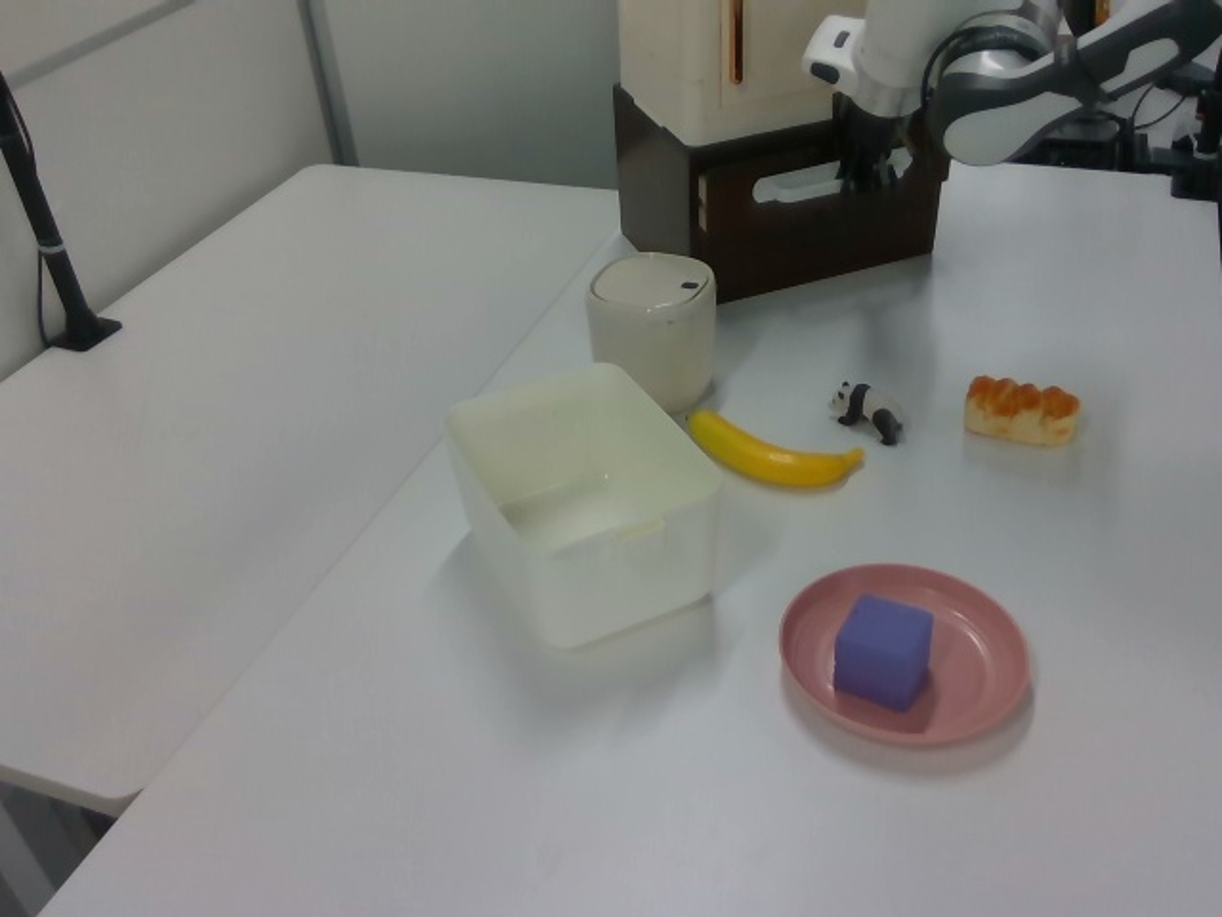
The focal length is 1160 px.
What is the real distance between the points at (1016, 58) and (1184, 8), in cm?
15.2
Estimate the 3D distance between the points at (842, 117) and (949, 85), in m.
0.198
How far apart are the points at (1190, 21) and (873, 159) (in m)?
0.385
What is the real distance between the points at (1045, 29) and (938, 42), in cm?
9.3
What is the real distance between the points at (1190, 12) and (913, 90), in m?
0.283
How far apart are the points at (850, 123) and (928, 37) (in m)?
0.164
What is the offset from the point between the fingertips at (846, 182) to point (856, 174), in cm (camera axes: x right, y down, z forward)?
0.0, 0.4, -5.4
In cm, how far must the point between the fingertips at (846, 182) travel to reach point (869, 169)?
5.7
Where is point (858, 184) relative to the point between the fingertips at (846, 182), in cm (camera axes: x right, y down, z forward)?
0.0, 1.7, -6.2
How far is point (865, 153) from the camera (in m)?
1.269
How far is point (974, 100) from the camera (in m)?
1.026
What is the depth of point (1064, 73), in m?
0.976
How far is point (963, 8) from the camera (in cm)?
105.3
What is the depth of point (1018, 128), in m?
1.030
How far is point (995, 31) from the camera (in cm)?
104.6
